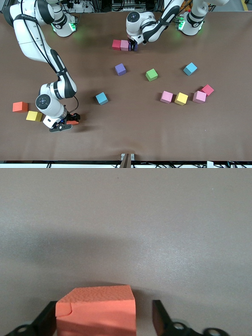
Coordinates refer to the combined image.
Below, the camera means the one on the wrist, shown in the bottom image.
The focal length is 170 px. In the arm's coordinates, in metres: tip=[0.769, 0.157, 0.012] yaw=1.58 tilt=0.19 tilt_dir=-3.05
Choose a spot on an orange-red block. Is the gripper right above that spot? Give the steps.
Orange-red block: pixel (95, 315)
Spot straight below the gripper: (105, 303)
Gap right in the picture ~ -0.004 m
Gap up in the picture ~ 0.003 m
Picture right, in the arm's axes = (cos(yaw), sin(yaw)) = (cos(1.58), sin(1.58)) = (-0.009, 1.000)
Picture up, in the arm's axes = (-sin(yaw), cos(yaw)) = (-1.000, -0.009)
Move = gap right * picture right + gap up * picture up = -0.004 * (-0.009, 1.000) + 0.003 * (-1.000, -0.009) = (-0.003, -0.004) m
New position = tip + move = (0.769, 0.157) + (-0.003, -0.004) = (0.766, 0.153) m
Distance to move = sqrt((-0.003)**2 + (-0.004)**2) = 0.005 m
Lined up (within 0.02 m)? 0.005 < 0.02, so yes
